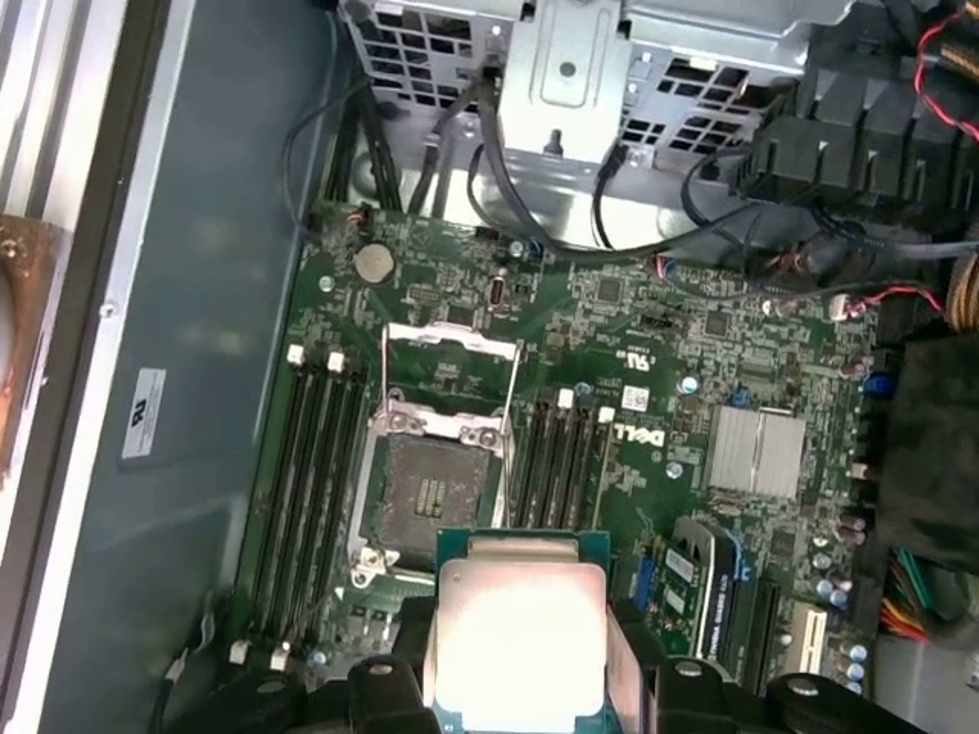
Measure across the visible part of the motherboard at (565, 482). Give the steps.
True size ≈ 31.0 cm
Opposite edges: (265, 429), (866, 535)
Size in pixels = √((866 - 265)² + (535 - 429)²) = 610 px
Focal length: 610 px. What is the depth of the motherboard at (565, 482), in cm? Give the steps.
Depth = focal length · true size / size in pixels = 610 · 31.0 / 610 = 31.0 cm
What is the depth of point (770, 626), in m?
0.299
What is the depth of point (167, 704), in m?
0.254
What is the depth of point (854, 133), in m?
0.246
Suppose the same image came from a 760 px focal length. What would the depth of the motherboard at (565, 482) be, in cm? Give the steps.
Depth = focal length · true size / size in pixels = 760 · 31.0 / 610 = 38.6 cm
